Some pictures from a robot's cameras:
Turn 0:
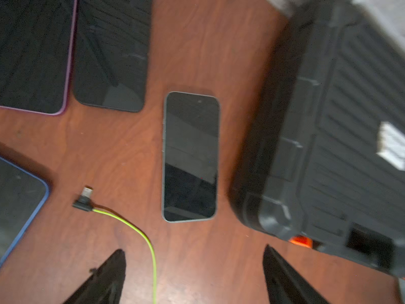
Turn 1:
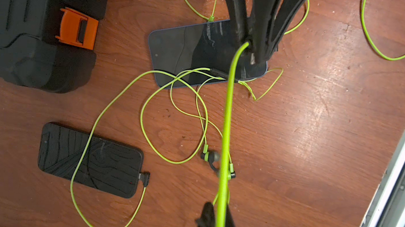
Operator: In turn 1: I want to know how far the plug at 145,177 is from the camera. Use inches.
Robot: About 11.0 in from the camera.
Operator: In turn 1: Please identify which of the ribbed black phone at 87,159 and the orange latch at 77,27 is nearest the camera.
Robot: Looks like the orange latch.
